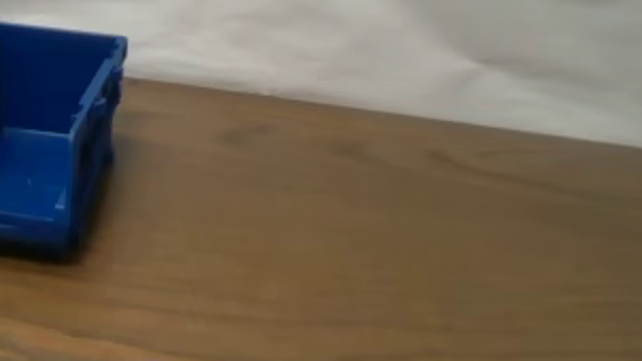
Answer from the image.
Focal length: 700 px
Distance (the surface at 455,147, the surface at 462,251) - 15.3 cm
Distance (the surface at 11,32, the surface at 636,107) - 51.7 cm
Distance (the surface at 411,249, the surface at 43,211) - 23.1 cm
